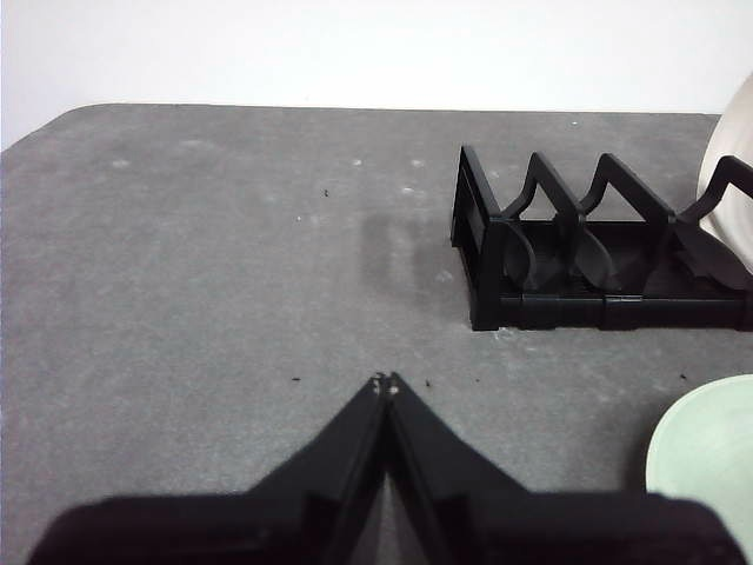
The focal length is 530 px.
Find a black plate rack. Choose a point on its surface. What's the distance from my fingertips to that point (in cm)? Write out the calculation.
Where the fingertips would meet: pixel (385, 391), depth ~ 13.3 cm
Black plate rack: pixel (568, 270), depth ~ 37.0 cm
Ahead = object depth - fingertip depth = 37.0 - 13.3 = 23.7 cm
Right of the fingertips ~ 12.7 cm
Down from the fingertips ~ -3.6 cm
Distance = sqrt(ahead**2 + right**2 + down**2) = sqrt(23.7**2 + 12.7**2 + (-3.6)**2) = 27.1 cm
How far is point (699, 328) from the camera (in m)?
0.344
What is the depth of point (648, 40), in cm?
69.4
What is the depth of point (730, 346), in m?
0.330
